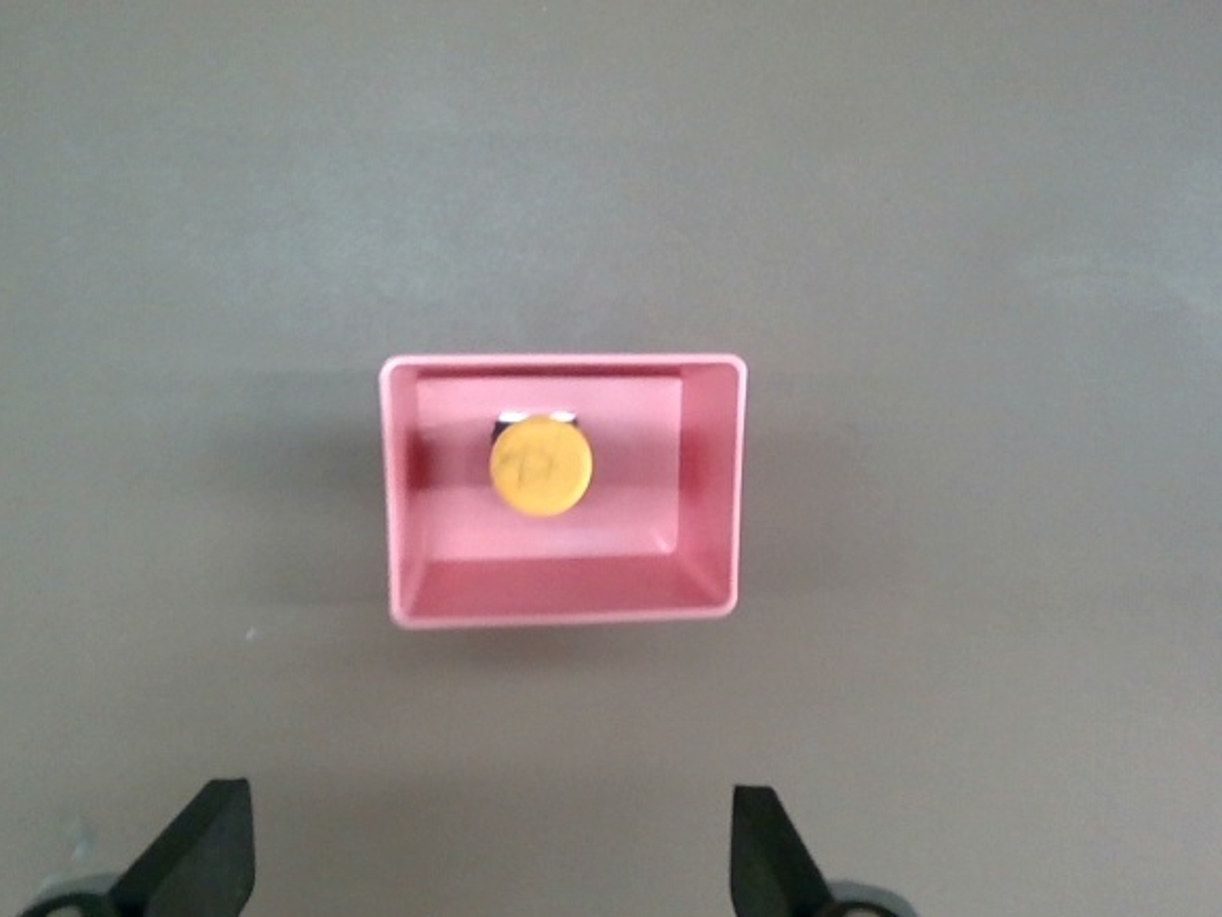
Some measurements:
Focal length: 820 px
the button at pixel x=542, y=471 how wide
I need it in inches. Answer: That'd be about 1.6 inches.
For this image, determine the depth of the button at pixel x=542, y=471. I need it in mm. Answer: Looks like 312 millimetres.
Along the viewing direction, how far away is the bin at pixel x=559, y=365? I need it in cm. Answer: It's about 33.8 centimetres away.
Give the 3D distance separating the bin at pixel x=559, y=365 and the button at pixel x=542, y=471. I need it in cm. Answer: Estimated: 5.2 centimetres.
